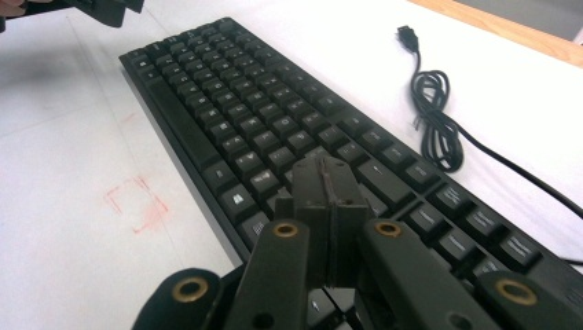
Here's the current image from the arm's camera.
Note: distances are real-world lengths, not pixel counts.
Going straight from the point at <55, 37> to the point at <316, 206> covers 43.0 centimeters.
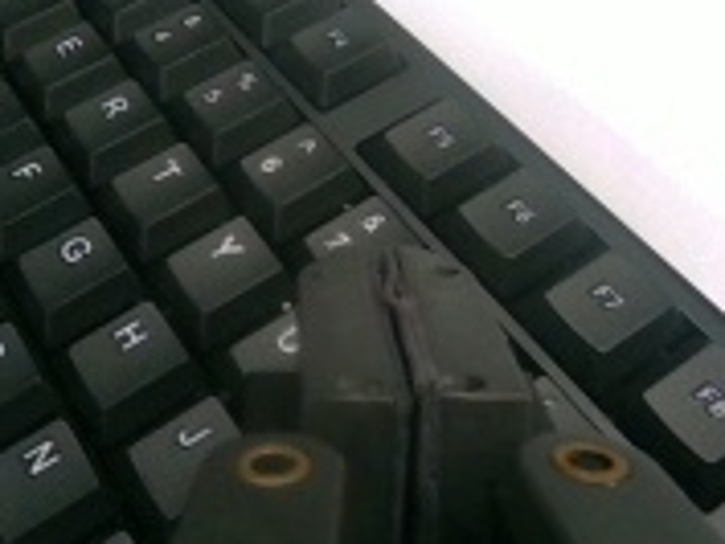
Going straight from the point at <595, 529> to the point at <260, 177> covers 8.9 centimeters.
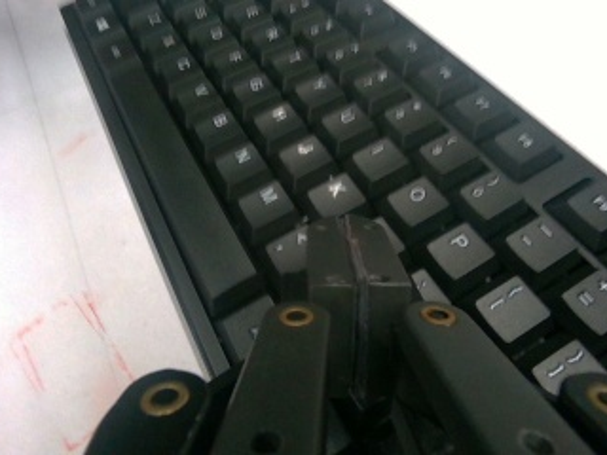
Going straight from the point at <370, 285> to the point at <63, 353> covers 10.5 centimeters.
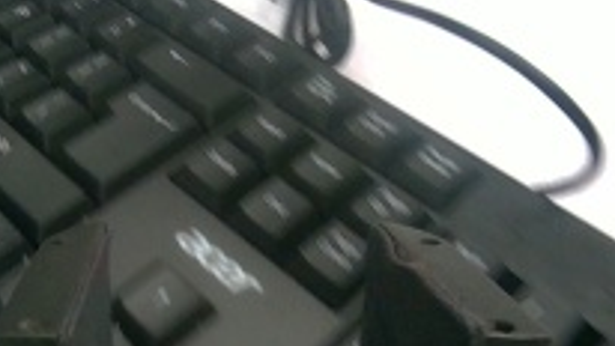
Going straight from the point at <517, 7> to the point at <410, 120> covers 11.8 centimeters.
